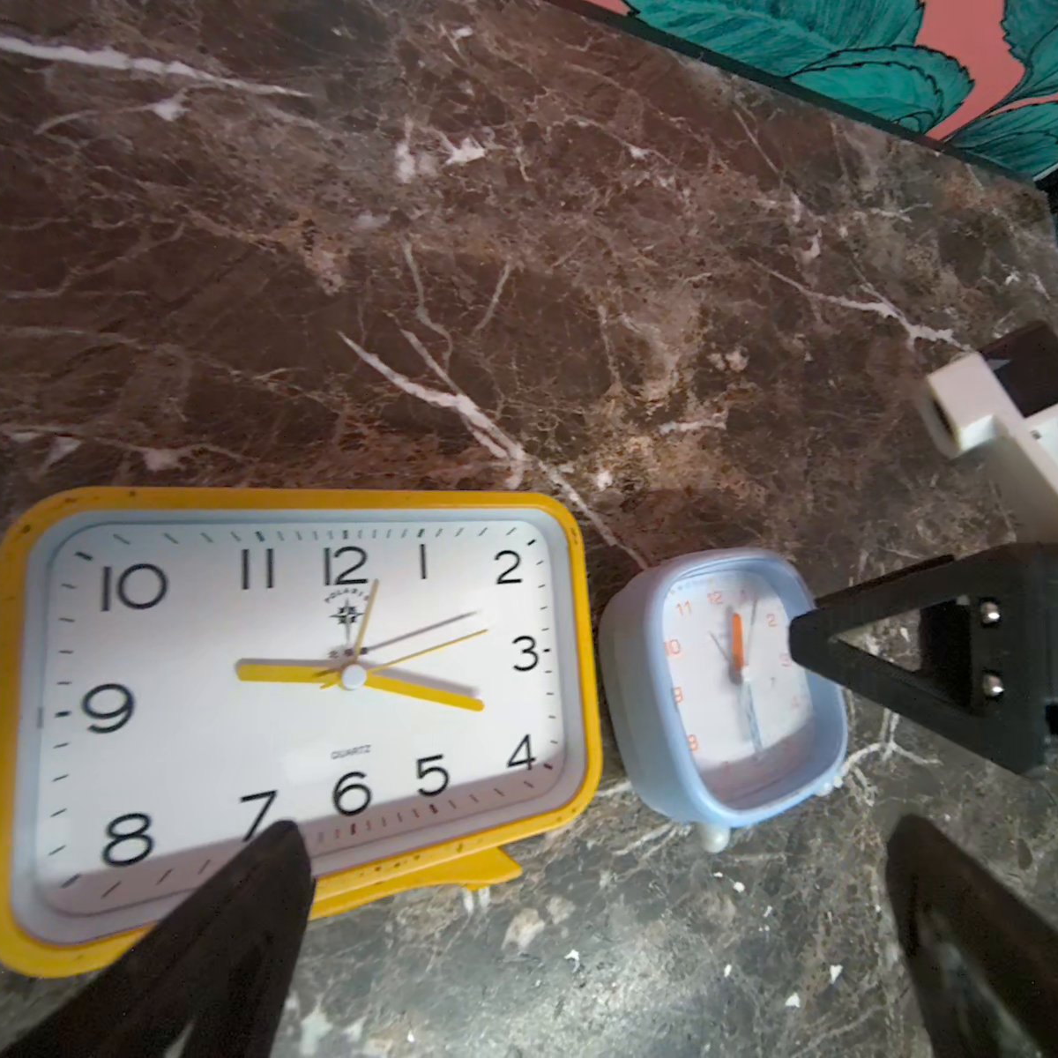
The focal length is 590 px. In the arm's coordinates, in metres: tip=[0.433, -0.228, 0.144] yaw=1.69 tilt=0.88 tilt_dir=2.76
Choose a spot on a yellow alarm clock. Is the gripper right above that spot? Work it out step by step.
Yellow alarm clock: at (288, 705)
Spot straight below the gripper: (429, 778)
Offset right in the picture ~ -0.040 m
Offset up in the picture ~ 0.020 m
Picture right, in the arm's axes = (cos(yaw), sin(yaw)) = (cos(1.69), sin(1.69)) = (-0.119, 0.993)
Picture up, in the arm's axes = (-sin(yaw), cos(yaw)) = (-0.993, -0.119)
Move = offset right * picture right + offset up * picture up = -0.040 * (-0.119, 0.993) + 0.020 * (-0.993, -0.119) = (-0.015, -0.042) m
New position = tip + move = (0.433, -0.228) + (-0.015, -0.042) = (0.418, -0.270) m
Distance to move = sqrt((-0.015)**2 + (-0.042)**2) = 0.045 m
Lined up (within 0.02 m)? 0.045 >= 0.02, so no
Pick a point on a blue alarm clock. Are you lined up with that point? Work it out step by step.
Blue alarm clock: at (723, 683)
Spot straight below the gripper: (429, 778)
Offset right in the picture ~ 0.106 m
Offset up in the picture ~ 0.025 m
Picture right, in the arm's axes = (cos(yaw), sin(yaw)) = (cos(1.69), sin(1.69)) = (-0.119, 0.993)
Picture up, in the arm's axes = (-sin(yaw), cos(yaw)) = (-0.993, -0.119)
Move = offset right * picture right + offset up * picture up = 0.106 * (-0.119, 0.993) + 0.025 * (-0.993, -0.119) = (-0.037, 0.102) m
New position = tip + move = (0.433, -0.228) + (-0.037, 0.102) = (0.396, -0.126) m
Distance to move = sqrt((-0.037)**2 + 0.102**2) = 0.109 m
Lined up (within 0.02 m)? 0.109 >= 0.02, so no
